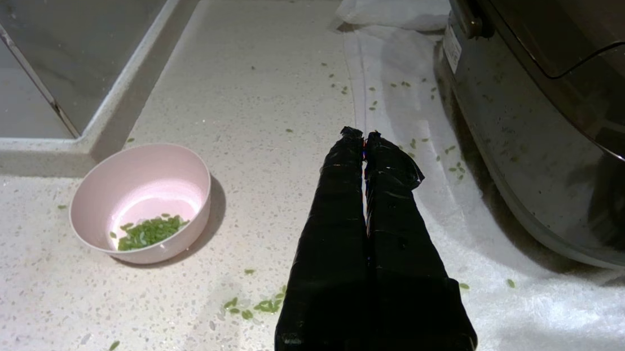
Operator: closer one? the spot at x=402, y=88 / the spot at x=558, y=294
Robot: spot at x=558, y=294
Operator: Of the pink bowl at pixel x=141, y=203 and the spot at x=171, y=250, which sits deeper in the scene?
Robot: pink bowl at pixel x=141, y=203
Operator: 30 inches — is the spot at x=232, y=83 closer than that to the camera? Return a boolean.
Robot: true
Operator: The spot at x=203, y=234 — depth (inches)? Number only.
Robot: 13.8
Operator: In this picture, how far from the camera is the spot at x=304, y=156 (inches)? Number only.
Robot: 16.1
Operator: So how far away from us is the spot at x=208, y=196 in this picture (inches)? Number only.
Robot: 12.9
Operator: What is the true 3D distance from the spot at x=558, y=294 to the pink bowl at pixel x=141, y=203 (inches)? Number only.
Robot: 15.4
